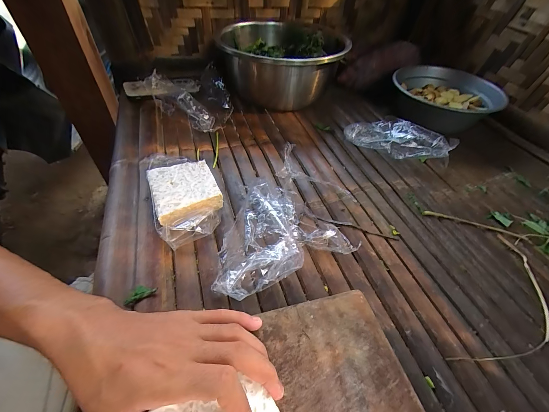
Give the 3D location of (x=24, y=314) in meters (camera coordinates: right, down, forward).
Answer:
(-0.190, 0.083, 0.180)

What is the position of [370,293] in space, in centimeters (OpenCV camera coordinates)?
(12.3, 11.2, 30.3)

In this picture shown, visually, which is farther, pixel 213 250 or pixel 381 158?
pixel 381 158

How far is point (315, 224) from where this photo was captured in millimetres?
369

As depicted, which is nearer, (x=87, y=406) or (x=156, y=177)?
(x=87, y=406)

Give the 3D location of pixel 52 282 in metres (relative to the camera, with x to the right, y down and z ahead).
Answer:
(-0.201, 0.069, 0.215)

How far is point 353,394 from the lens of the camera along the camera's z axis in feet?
0.699

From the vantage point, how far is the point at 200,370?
0.553 feet

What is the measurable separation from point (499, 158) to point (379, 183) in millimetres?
348

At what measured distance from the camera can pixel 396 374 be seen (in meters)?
0.221

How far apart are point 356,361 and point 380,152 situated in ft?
1.294

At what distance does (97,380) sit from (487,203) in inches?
22.91

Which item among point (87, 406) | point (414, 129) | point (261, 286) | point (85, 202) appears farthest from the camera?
point (85, 202)

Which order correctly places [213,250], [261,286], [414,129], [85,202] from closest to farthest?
[261,286] < [213,250] < [414,129] < [85,202]

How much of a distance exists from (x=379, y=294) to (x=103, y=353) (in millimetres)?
289

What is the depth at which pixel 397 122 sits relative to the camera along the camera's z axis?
1.608 feet

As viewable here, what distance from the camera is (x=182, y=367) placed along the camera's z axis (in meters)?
0.168

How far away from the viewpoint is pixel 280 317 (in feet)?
0.792

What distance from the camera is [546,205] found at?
42.5cm

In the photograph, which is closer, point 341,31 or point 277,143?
point 277,143

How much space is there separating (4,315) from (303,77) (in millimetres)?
558

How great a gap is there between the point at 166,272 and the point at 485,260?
0.446 m

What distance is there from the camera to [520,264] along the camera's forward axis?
0.344m
